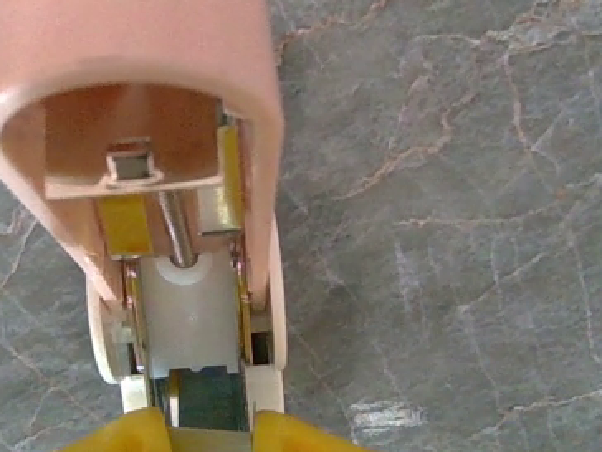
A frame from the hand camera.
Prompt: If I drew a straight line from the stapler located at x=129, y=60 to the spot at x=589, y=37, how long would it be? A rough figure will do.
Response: Looks like 98 mm.

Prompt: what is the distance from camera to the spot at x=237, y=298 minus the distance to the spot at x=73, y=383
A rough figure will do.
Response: Approximately -22 mm.

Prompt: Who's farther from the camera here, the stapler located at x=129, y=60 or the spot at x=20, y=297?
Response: The spot at x=20, y=297 lies farther out.

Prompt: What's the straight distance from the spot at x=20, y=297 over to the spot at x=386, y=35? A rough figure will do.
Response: 77 mm or so.

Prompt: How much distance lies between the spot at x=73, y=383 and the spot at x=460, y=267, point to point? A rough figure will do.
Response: That's roughly 72 mm.

